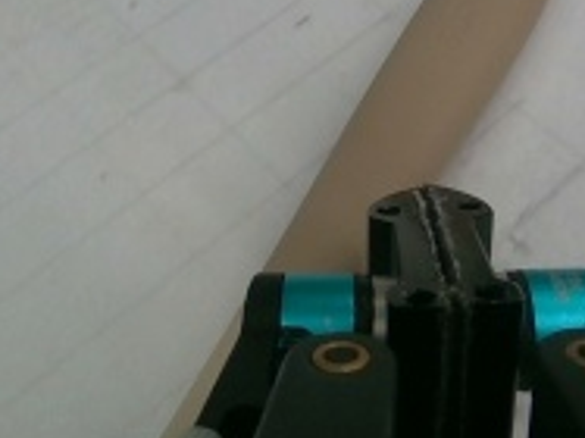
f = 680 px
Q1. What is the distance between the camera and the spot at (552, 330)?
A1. The estimated depth of the spot at (552, 330) from the camera is 0.072 m.

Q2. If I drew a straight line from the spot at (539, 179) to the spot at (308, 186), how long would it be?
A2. The distance separating the spot at (539, 179) and the spot at (308, 186) is roughly 0.046 m.

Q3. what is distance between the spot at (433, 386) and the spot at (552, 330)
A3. The spot at (433, 386) and the spot at (552, 330) sit about 0.014 m from each other.

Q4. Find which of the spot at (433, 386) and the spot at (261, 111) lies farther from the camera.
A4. Comparing how far the spot at (433, 386) and the spot at (261, 111) are from the camera, the farther is the spot at (261, 111).

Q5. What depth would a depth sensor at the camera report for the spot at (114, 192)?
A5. The spot at (114, 192) lies at roughly 0.146 m from the camera.

